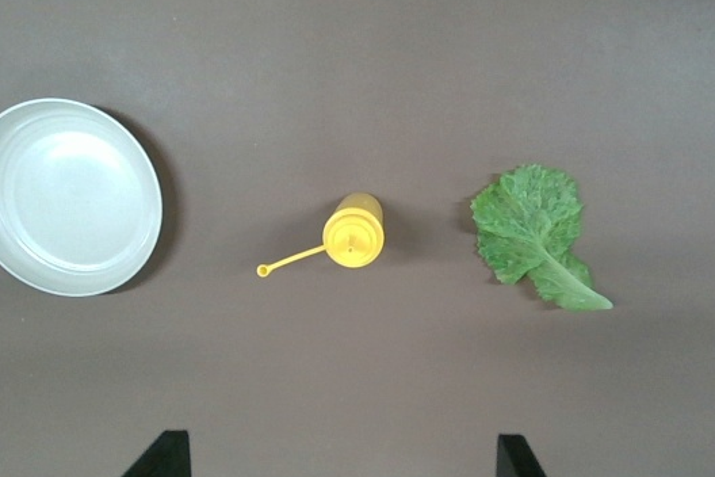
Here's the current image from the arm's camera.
Is it untrue that the yellow squeeze bottle at (354,236) is not right of the leaf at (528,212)? no
In a horizontally flipped print of this photo, which half, right or left, should you tell a friend to check for the leaf? left
